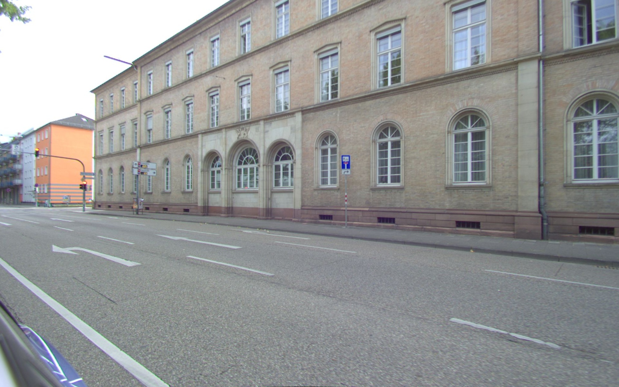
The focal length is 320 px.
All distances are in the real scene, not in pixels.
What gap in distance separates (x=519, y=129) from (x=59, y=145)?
58.9m

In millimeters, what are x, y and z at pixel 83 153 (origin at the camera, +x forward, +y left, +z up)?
(51386, 35374, 6138)

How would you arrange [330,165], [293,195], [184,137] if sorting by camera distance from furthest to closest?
[184,137]
[293,195]
[330,165]

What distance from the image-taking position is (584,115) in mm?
10209

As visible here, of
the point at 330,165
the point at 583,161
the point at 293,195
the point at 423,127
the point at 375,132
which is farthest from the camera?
the point at 293,195

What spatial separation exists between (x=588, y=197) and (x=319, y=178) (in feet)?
34.1

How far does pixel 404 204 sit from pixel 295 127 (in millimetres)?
7203

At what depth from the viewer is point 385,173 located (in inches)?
580

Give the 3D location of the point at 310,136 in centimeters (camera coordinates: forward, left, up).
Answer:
(1671, -30, 281)

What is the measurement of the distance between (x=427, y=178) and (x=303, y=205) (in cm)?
657

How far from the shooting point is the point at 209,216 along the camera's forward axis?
75.3ft

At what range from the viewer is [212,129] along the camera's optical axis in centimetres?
2202

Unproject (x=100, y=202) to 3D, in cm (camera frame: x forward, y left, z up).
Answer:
(3653, 2316, -114)

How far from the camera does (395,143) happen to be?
47.3 ft

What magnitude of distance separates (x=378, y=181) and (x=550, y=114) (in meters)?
6.47

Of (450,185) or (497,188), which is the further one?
(450,185)

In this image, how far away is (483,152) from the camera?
1211cm

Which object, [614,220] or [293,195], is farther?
[293,195]

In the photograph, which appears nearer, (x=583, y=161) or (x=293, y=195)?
(x=583, y=161)

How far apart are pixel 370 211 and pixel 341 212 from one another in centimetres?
153

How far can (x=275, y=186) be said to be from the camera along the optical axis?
752 inches

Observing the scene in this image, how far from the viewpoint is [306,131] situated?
16.9m

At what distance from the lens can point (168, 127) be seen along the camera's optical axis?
27.2 m
